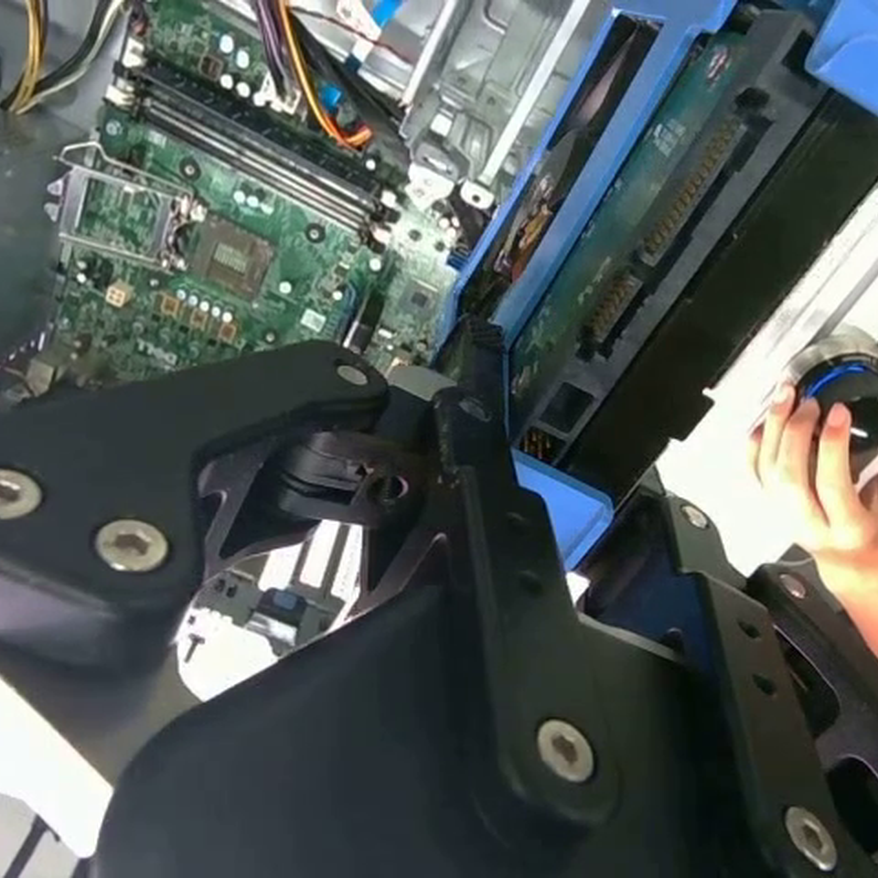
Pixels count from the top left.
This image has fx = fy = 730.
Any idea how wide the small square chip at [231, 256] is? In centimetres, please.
4.1 cm wide.
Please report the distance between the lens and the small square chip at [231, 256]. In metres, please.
About 0.427 m.
